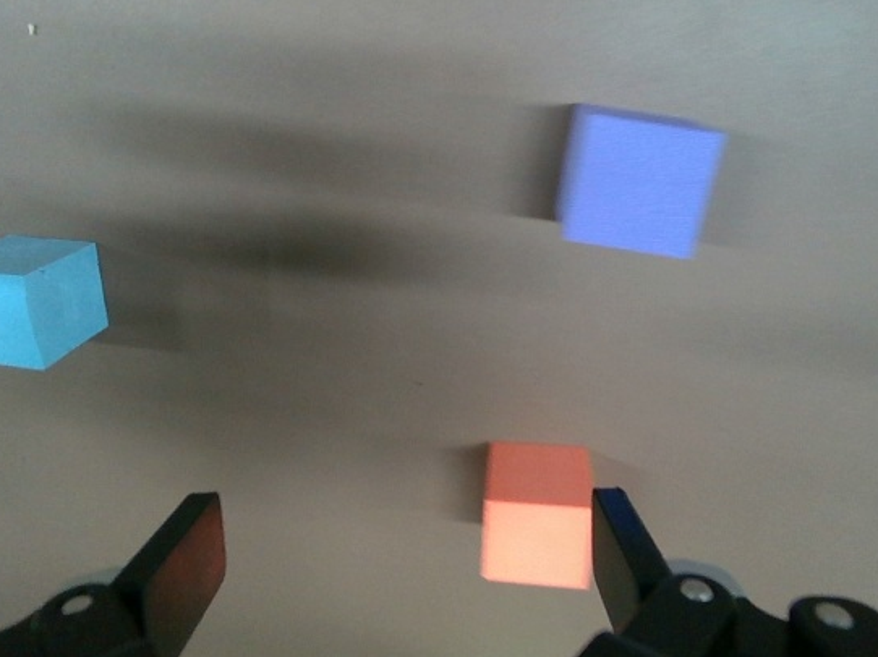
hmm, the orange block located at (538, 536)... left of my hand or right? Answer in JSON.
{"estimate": "right"}
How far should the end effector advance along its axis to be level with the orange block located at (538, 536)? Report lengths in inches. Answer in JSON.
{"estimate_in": 7}
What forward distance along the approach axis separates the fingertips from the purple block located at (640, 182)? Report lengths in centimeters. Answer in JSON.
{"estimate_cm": 13}
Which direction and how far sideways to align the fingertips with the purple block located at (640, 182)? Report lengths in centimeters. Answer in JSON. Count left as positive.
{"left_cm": -10}
